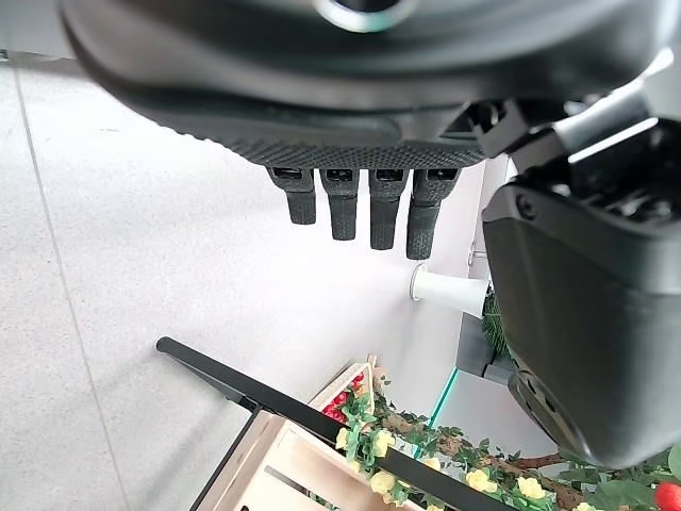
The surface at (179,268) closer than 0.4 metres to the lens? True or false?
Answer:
False
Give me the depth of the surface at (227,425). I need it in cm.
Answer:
89.7 centimetres or so.
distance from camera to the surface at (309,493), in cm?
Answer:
49.9 centimetres.
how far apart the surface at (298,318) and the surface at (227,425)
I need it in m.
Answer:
0.369 metres
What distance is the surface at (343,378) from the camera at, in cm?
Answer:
I'd estimate 143.5 centimetres.
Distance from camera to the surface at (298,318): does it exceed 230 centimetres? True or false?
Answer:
False
